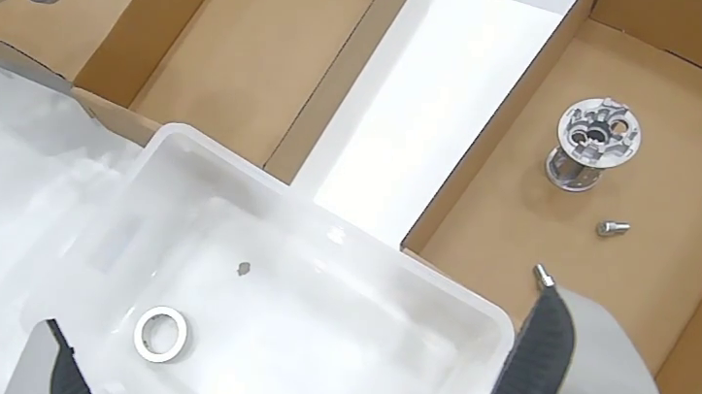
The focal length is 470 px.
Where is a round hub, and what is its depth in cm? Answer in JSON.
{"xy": [596, 140], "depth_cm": 34.1}
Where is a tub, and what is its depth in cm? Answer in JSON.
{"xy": [329, 218], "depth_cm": 33.3}
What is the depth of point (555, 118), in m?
0.404
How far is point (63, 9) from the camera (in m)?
0.454
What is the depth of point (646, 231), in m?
0.370
